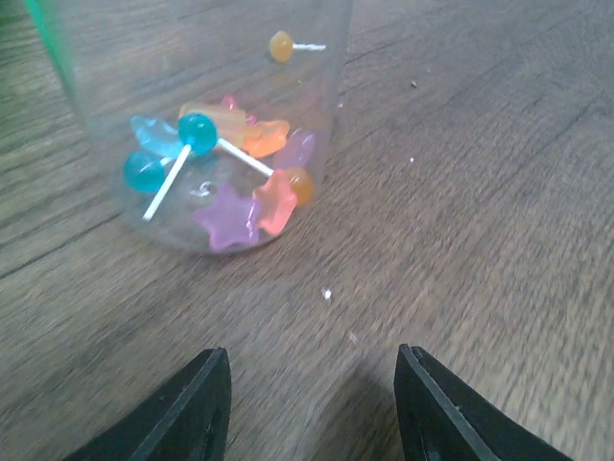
For this image, determine the depth of the point at <380, 315>.
Options: 0.030 m | 0.117 m | 0.059 m | 0.232 m
=> 0.117 m
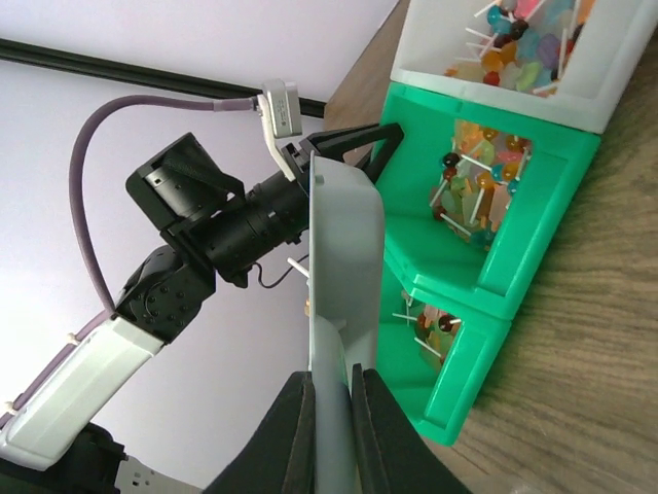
For this image, determine the depth of the point at <475, 434>.
Options: 0.320 m | 0.217 m
=> 0.320 m
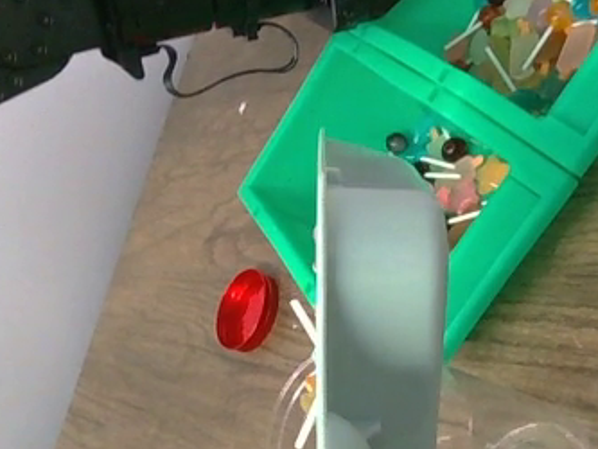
For this image, determine the depth of the point at <13, 33>.
Options: 0.093 m | 0.175 m | 0.330 m | 0.623 m
=> 0.330 m
